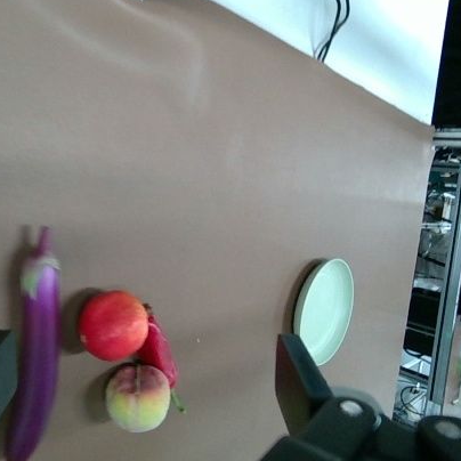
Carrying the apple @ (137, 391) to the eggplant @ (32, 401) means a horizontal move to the left in the frame.
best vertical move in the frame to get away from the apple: up
